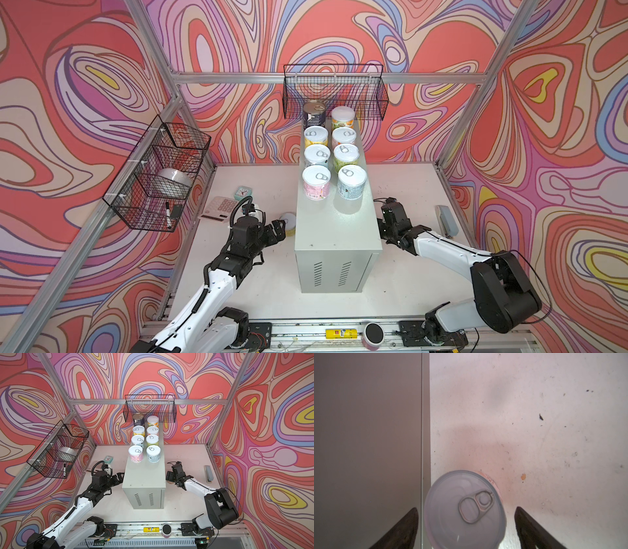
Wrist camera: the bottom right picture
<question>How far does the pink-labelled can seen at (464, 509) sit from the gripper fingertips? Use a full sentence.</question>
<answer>The straight-line distance between the gripper tips and the pink-labelled can seen at (464, 509) is 5 mm.</answer>
